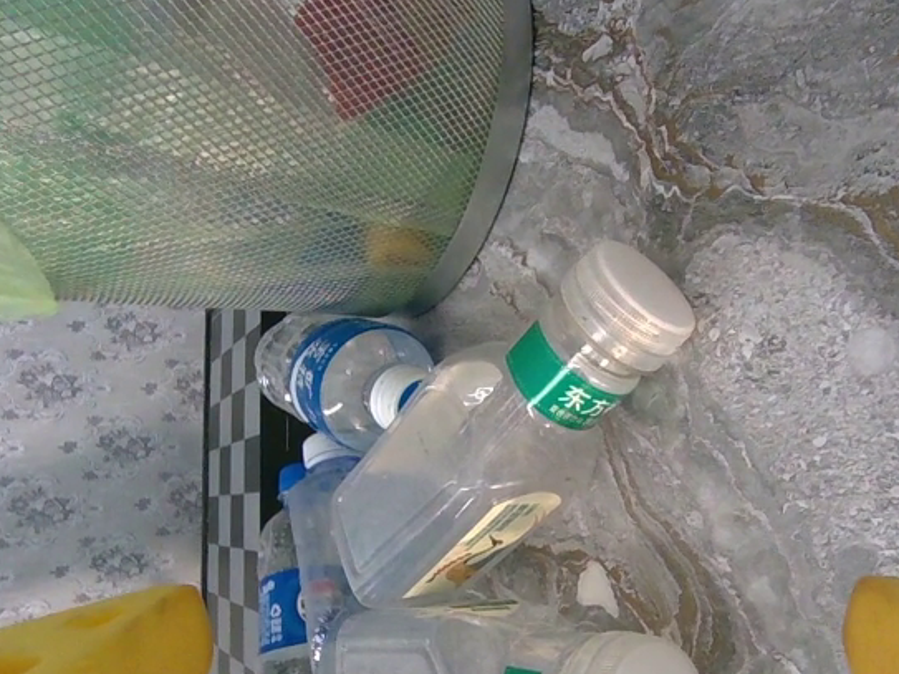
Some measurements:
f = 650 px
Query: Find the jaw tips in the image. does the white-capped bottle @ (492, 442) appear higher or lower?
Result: higher
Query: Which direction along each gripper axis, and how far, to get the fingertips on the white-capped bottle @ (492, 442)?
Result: left 0.4 inches / down 1.6 inches / forward 4.4 inches
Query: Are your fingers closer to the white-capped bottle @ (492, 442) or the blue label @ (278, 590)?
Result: white-capped bottle
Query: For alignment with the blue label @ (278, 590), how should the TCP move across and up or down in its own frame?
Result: left 5.4 inches / down 7.7 inches
